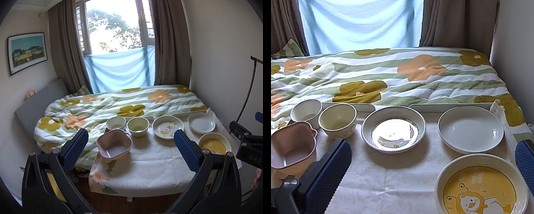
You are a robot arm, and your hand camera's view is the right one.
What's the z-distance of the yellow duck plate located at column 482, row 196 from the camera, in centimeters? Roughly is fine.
roughly 35 cm

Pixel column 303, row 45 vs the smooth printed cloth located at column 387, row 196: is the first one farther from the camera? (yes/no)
yes

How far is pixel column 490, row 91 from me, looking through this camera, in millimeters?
roughly 933 mm

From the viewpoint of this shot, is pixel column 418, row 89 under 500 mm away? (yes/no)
no

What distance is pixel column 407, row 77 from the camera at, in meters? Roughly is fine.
roughly 1.10 m

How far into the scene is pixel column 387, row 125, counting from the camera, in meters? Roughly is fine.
roughly 0.55 m

